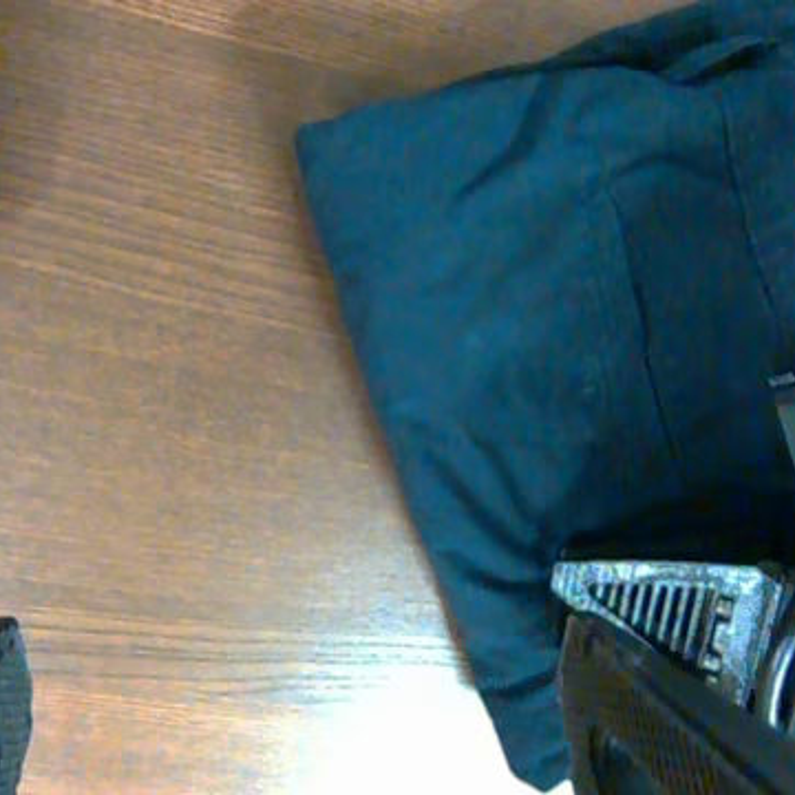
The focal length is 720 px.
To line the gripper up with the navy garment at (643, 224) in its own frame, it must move 0.5 centimeters up.
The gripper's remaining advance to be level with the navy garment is 23.8 centimeters.
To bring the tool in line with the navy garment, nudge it right.
